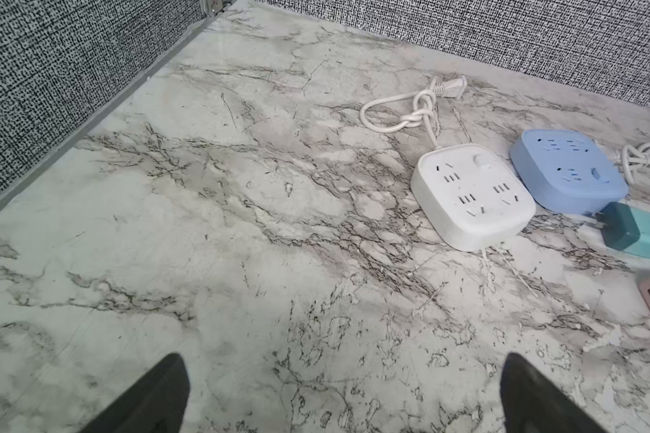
Need to move the gripper away from the teal plug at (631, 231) — which way sideways should it go?
=> left
For lining up with the blue square socket hub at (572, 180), which lateral direction is correct for the gripper?
=> right
